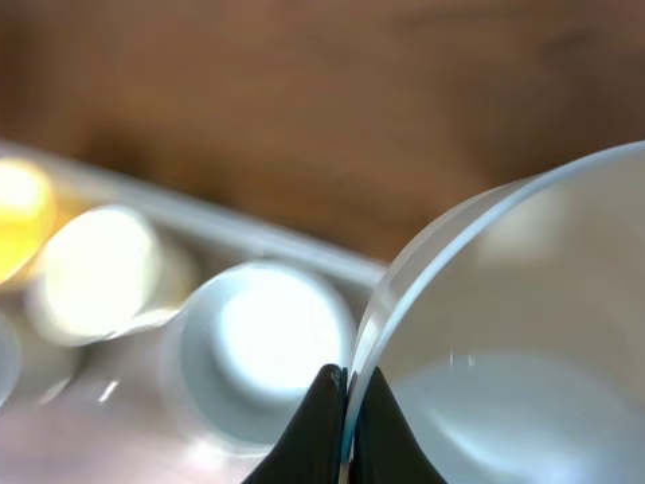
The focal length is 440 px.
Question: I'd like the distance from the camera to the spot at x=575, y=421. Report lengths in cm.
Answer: 13.6

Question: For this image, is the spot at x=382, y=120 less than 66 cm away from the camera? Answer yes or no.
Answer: Yes.

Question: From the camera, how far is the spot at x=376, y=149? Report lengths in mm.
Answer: 366

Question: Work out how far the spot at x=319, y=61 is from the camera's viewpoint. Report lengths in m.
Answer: 0.383

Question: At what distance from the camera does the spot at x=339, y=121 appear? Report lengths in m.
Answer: 0.373

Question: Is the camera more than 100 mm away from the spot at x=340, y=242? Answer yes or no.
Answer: Yes.

